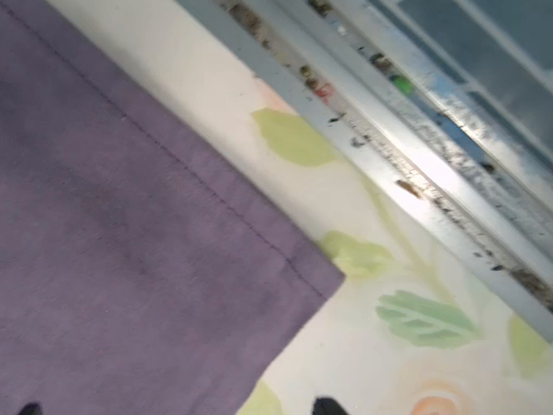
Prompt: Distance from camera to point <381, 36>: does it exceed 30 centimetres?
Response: nope

